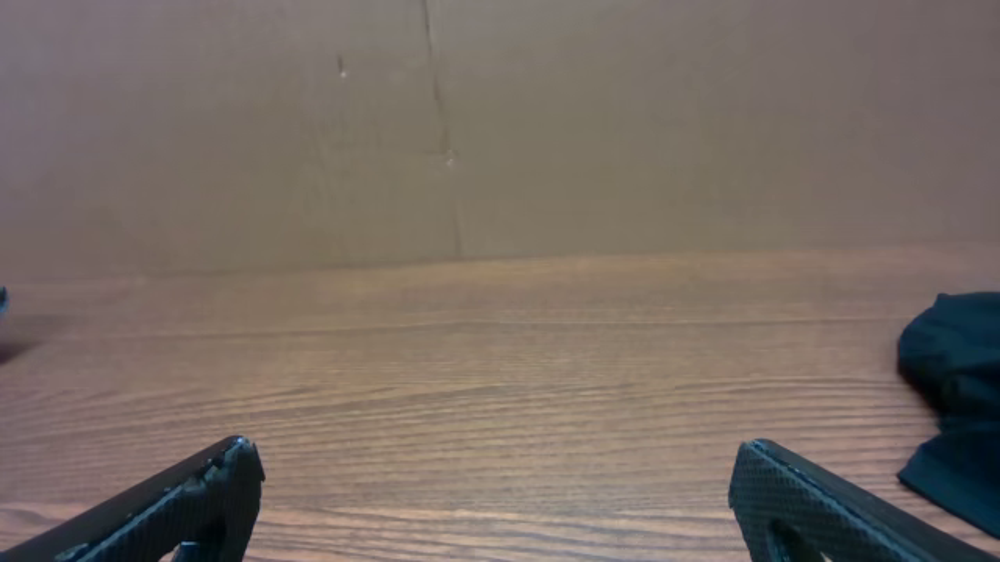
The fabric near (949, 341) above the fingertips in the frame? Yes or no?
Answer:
yes
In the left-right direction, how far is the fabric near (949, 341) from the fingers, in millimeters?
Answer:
323 mm to the right
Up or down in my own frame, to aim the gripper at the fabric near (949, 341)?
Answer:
down
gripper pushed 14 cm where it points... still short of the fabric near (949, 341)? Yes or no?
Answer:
yes
